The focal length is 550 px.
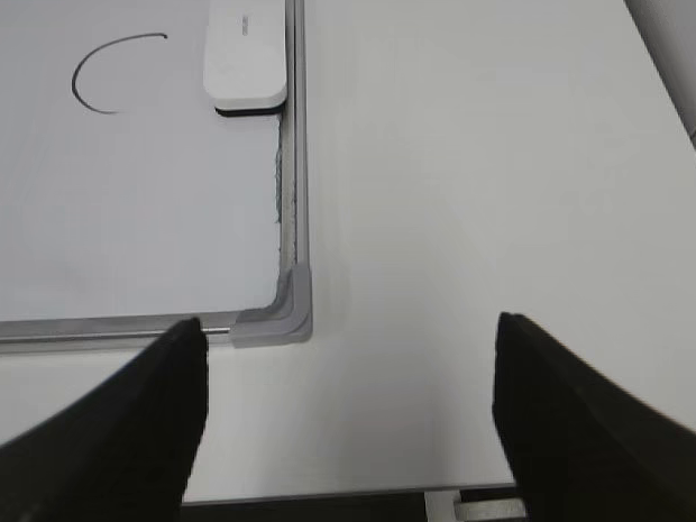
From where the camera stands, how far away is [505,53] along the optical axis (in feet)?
1.542

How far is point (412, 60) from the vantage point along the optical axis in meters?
0.465

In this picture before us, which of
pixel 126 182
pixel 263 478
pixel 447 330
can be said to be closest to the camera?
pixel 263 478

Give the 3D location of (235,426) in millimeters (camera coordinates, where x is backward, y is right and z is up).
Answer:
(-312, -63, -91)

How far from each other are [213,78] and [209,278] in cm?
15.6

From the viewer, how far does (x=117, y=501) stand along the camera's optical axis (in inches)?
3.09

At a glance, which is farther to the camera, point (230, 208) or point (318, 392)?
point (230, 208)

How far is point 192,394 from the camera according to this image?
11.0cm

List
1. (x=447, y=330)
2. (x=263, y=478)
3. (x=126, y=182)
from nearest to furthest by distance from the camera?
(x=263, y=478), (x=447, y=330), (x=126, y=182)

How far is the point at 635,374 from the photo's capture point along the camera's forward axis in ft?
1.066

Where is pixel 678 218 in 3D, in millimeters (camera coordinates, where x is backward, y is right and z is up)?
(-382, 230, 30)

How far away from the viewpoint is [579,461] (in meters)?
0.083

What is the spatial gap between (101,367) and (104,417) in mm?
275

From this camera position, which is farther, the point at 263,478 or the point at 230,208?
the point at 230,208

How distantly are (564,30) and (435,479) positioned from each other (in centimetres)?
40.0

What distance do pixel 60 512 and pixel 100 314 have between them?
0.300m

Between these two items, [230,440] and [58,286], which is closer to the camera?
[230,440]

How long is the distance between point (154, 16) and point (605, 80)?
38.8 cm

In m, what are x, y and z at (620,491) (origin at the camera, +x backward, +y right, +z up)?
(-0.071, 0.034, -0.029)

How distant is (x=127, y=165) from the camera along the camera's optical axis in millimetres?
395

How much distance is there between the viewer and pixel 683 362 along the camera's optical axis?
0.329 meters

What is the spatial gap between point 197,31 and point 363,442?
361 mm

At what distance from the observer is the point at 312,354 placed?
33.2cm
